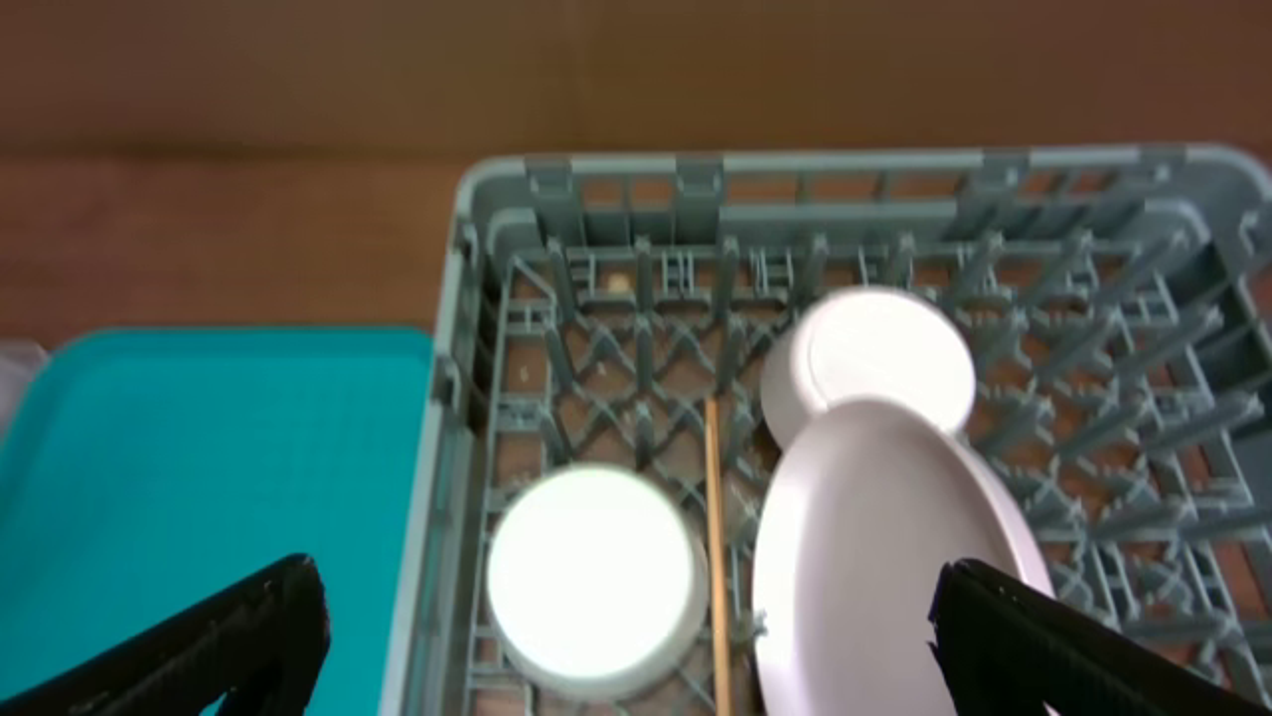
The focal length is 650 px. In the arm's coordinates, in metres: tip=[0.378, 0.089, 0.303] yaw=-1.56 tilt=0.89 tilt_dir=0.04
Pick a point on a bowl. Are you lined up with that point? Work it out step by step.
Bowl: at (593, 577)
Where the gripper would land if lowered straight down: (645, 647)
Offset right in the image ≈ -0.025 m
Offset up in the image ≈ 0.030 m
Image right, in the arm's axes = (cos(yaw), sin(yaw)) = (cos(-1.56), sin(-1.56)) = (0.011, -1.000)
Image up, in the arm's axes = (-sin(yaw), cos(yaw)) = (1.000, 0.011)
Move = offset right × image right + offset up × image up = -0.025 × (0.011, -1.000) + 0.030 × (1.000, 0.011) = (0.030, 0.025) m
Target = tip + move = (0.378, 0.089) + (0.030, 0.025) = (0.408, 0.114) m
Length of the move = √(0.030² + 0.025²) = 0.039 m
Lined up (within 0.02 m)? 0.039 ≥ 0.02, so no
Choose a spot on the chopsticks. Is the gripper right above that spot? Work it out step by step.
Chopsticks: at (710, 496)
Where the gripper would land if lowered straight down: (645, 647)
Offset right in the image ≈ 0.038 m
Offset up in the image ≈ 0.087 m
Image right, in the arm's axes = (cos(yaw), sin(yaw)) = (cos(-1.56), sin(-1.56)) = (0.011, -1.000)
Image up, in the arm's axes = (-sin(yaw), cos(yaw)) = (1.000, 0.011)
Move = offset right × image right + offset up × image up = 0.038 × (0.011, -1.000) + 0.087 × (1.000, 0.011) = (0.087, -0.037) m
Target = tip + move = (0.378, 0.089) + (0.087, -0.037) = (0.465, 0.052) m
Length of the move = √(0.087² + (-0.037)²) = 0.095 m
Lined up (within 0.02 m)? 0.095 ≥ 0.02, so no
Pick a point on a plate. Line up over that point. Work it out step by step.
Plate: at (897, 557)
Where the gripper would land if lowered straight down: (645, 647)
Offset right in the image ≈ 0.111 m
Offset up in the image ≈ 0.037 m
Image right, in the arm's axes = (cos(yaw), sin(yaw)) = (cos(-1.56), sin(-1.56)) = (0.011, -1.000)
Image up, in the arm's axes = (-sin(yaw), cos(yaw)) = (1.000, 0.011)
Move = offset right × image right + offset up × image up = 0.111 × (0.011, -1.000) + 0.037 × (1.000, 0.011) = (0.038, -0.111) m
Target = tip + move = (0.378, 0.089) + (0.038, -0.111) = (0.416, -0.022) m
Length of the move = √(0.038² + (-0.111)²) = 0.117 m
Lined up already (within 0.02 m)? 0.117 ≥ 0.02, so no
